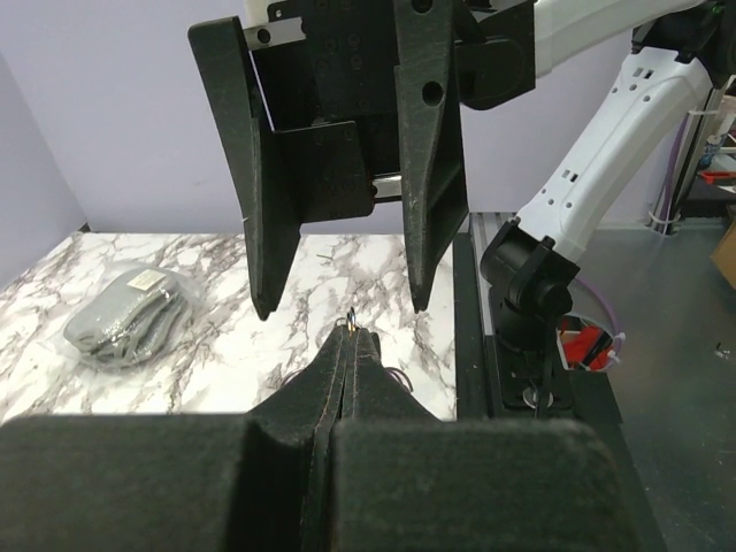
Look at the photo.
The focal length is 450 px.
Question: What depth does the camera see the spot at (112, 317) at?
Answer: The spot at (112, 317) is at a depth of 21.4 in.

Question: Camera distance of the spot at (225, 45)?
Answer: The z-distance from the camera to the spot at (225, 45) is 6.9 in.

Question: Less than 9 in from the camera: is that where the spot at (171, 377) is?
Answer: No

Question: Farther one, the spot at (81, 383) or the spot at (101, 110)?
Answer: Looking at the spot at (81, 383) and the spot at (101, 110), the one further back is the spot at (101, 110).

Question: Am I right that the spot at (132, 204) is closer to the camera than the spot at (407, 132), or not?
Answer: No

